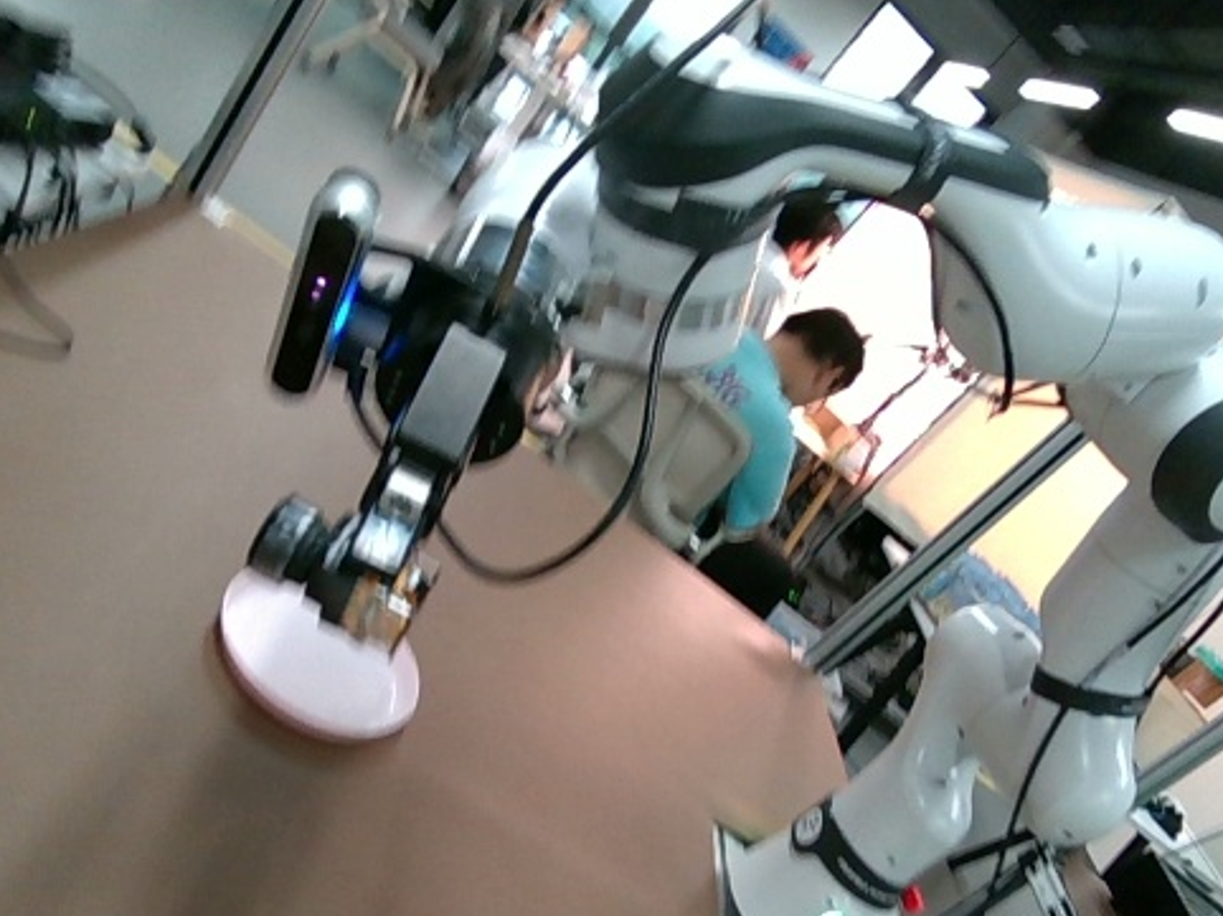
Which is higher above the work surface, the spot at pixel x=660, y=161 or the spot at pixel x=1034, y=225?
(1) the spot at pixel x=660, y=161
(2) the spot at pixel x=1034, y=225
(2)
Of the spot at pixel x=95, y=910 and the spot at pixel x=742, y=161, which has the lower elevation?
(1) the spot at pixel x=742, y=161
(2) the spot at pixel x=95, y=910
(2)
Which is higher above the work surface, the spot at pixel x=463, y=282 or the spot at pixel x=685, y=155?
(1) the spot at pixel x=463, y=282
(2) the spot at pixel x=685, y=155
(2)
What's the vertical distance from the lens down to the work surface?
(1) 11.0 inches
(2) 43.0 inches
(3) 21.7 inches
(3)
